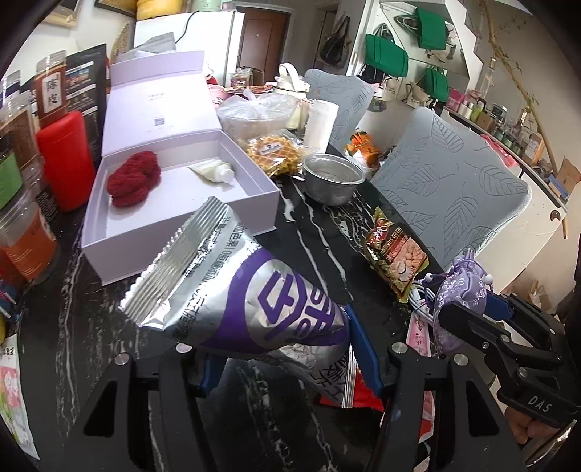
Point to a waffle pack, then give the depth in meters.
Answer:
(274, 153), 0.340 meters

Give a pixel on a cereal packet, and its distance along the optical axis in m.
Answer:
(398, 254), 0.234 m

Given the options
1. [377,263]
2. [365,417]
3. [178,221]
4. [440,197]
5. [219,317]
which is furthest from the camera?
[440,197]

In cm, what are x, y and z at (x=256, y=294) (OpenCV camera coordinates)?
(-1.1, 1.6, 7.2)

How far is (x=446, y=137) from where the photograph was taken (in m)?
0.467

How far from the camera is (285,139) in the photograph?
0.362 meters

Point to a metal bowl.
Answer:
(332, 177)

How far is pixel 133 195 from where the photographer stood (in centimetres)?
24.4

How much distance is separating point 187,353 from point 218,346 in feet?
0.056

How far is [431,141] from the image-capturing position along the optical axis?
0.497m

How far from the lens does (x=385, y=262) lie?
229mm

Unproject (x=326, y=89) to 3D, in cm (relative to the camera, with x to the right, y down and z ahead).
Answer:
(15.0, -62.0, 71.6)

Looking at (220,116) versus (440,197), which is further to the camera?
(440,197)

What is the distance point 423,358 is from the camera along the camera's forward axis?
0.070 m

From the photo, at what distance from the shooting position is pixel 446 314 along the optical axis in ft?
0.349

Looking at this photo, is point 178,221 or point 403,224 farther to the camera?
point 403,224

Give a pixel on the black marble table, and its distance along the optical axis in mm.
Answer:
(319, 232), 292 mm

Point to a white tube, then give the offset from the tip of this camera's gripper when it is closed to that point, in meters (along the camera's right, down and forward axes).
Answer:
(214,172), offset (-0.110, -0.144, 0.177)

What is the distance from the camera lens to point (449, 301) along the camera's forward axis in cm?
10.9

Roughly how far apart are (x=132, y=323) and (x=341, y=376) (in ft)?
0.613

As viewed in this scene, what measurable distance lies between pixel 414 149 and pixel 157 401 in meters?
0.758

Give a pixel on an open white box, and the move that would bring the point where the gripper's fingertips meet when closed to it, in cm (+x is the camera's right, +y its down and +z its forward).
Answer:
(174, 195), offset (-16.7, -10.8, 16.0)

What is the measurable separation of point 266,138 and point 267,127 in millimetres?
24
